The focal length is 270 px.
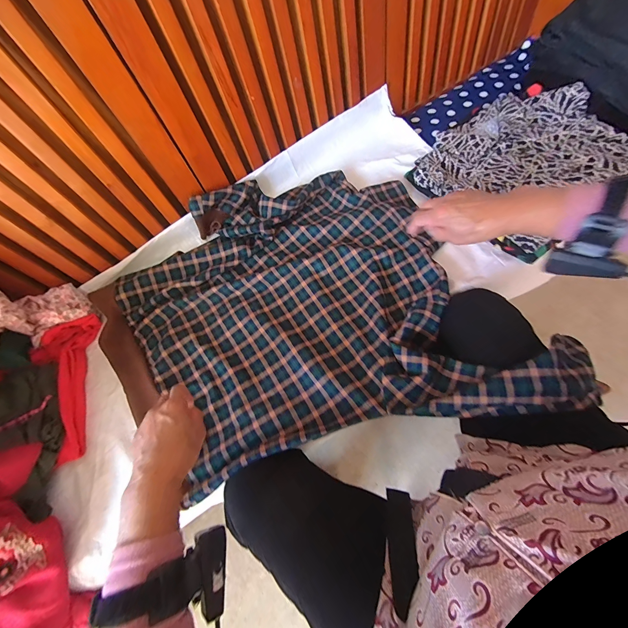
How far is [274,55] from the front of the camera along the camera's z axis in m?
0.490

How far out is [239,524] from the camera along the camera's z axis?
0.362 metres

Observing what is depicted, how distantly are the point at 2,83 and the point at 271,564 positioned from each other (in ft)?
2.347

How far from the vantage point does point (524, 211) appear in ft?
1.034

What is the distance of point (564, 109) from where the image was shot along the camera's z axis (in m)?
0.568

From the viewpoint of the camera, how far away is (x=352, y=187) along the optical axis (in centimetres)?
59.9

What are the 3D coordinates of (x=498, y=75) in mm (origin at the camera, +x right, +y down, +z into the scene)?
(476, -614, 705)

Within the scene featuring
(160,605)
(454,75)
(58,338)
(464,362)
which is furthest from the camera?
(454,75)

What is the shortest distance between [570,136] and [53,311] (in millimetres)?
1059

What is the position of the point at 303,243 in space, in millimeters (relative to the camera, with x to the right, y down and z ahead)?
(-22, -148, 576)

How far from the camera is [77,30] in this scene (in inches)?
14.18

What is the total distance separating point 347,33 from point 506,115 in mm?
384

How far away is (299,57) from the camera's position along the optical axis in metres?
0.513

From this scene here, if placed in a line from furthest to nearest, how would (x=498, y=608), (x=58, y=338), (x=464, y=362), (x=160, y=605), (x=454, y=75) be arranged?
(x=454, y=75) > (x=58, y=338) > (x=464, y=362) > (x=160, y=605) > (x=498, y=608)

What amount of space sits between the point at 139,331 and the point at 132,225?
0.708 ft

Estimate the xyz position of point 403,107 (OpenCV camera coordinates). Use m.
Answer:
(0.233, -0.535, 0.709)

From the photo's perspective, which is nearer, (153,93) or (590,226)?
(590,226)

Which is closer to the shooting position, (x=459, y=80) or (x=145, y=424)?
(x=145, y=424)

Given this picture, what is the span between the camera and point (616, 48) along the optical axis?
1.680ft

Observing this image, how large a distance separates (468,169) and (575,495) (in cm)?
59.2

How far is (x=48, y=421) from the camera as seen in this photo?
46.5 cm

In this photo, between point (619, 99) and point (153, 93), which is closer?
point (153, 93)

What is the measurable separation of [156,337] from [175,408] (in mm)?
242
